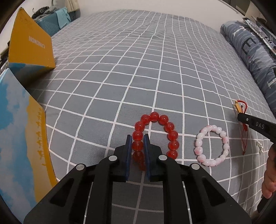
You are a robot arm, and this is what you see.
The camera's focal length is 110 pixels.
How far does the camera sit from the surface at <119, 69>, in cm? 21.4 cm, roughly.
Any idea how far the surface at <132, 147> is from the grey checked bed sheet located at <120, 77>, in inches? About 5.4 in, straight-line.
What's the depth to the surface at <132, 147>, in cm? 11.8 cm or so.
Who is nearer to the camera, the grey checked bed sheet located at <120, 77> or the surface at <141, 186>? That would be the surface at <141, 186>.
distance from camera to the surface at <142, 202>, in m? It's roughly 0.093 m from the lens.
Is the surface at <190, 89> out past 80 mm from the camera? yes
